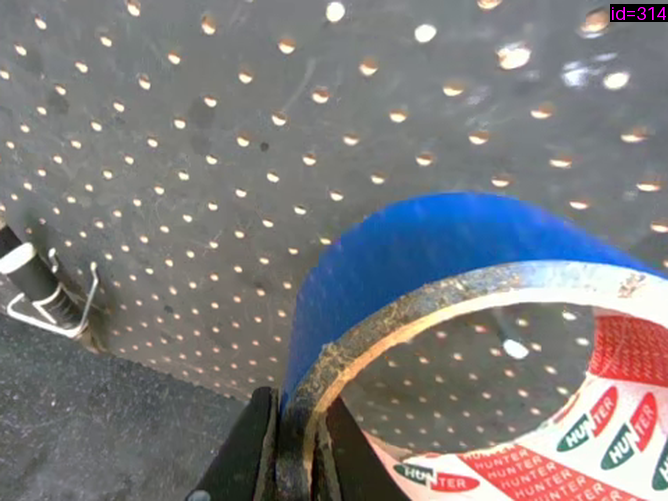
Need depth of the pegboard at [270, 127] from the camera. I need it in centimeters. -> about 16.1 centimetres
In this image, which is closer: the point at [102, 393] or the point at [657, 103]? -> the point at [657, 103]
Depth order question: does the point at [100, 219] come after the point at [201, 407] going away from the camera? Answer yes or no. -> no
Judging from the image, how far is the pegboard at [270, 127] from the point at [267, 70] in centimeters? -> about 2.0 centimetres
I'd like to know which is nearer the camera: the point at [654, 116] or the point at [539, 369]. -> the point at [654, 116]
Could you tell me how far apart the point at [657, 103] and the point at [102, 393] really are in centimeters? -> about 35.7 centimetres
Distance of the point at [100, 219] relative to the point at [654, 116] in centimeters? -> about 22.5 centimetres
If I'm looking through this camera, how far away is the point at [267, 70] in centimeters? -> about 14.7 centimetres
